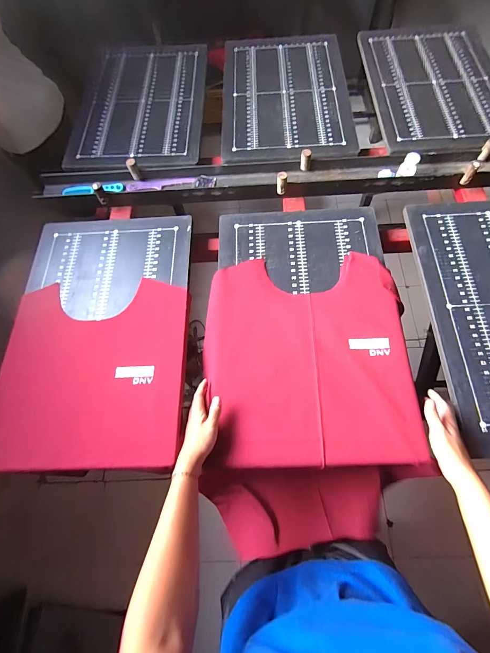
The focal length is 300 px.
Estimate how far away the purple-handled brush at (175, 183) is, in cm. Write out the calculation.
Edge pixels: (125, 186), (216, 181)
Real size parallel to the image plane ≈ 25.4 cm
Size in pixels = √((216 − 125)² + (186 − 181)²) = 91 px
Distance = focal length × real size ÷ size in pixels = 300 × 25.4 ÷ 91 = 83.7 cm
